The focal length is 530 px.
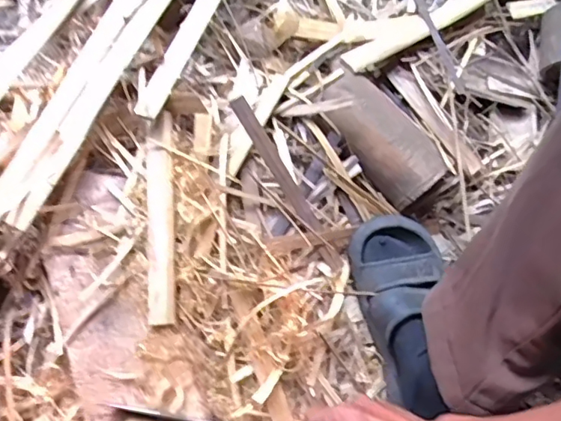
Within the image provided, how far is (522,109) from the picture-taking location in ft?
2.131

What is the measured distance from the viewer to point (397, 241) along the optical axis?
1.958 feet

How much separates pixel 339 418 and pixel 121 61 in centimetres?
43.5

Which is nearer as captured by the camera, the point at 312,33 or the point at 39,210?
the point at 39,210

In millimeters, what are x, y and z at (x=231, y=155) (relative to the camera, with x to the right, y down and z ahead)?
(-53, -60, 582)

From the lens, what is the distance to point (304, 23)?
24.36 inches

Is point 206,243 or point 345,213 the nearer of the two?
point 206,243

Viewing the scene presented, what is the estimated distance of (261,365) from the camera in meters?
0.558

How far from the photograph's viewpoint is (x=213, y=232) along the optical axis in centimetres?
56.4

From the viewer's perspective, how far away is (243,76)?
0.619 meters

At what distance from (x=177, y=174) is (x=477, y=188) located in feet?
1.129

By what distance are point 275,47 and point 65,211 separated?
29.2cm

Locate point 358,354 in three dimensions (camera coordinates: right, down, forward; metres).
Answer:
(0.089, 0.165, 0.607)

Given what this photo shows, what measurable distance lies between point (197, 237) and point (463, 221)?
1.016 feet

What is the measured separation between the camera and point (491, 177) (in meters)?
0.634

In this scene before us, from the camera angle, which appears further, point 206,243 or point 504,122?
point 504,122

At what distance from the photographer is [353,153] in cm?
60.0

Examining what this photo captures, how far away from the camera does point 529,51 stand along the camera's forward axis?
67.9 cm

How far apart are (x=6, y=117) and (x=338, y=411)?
51.4 cm

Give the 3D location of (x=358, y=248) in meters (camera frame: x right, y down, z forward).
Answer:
(0.087, 0.042, 0.595)

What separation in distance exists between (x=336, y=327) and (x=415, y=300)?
94 mm
